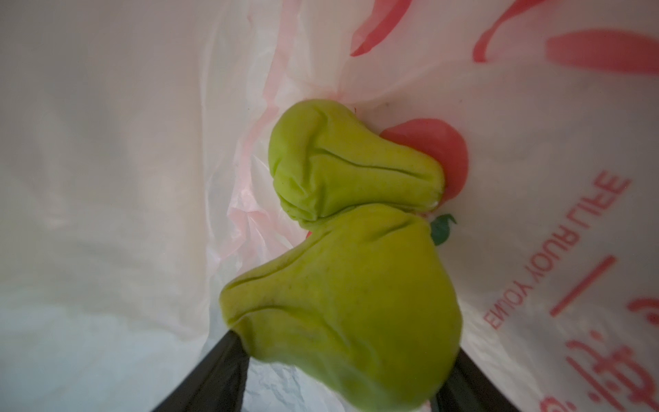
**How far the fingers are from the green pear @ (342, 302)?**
34 mm

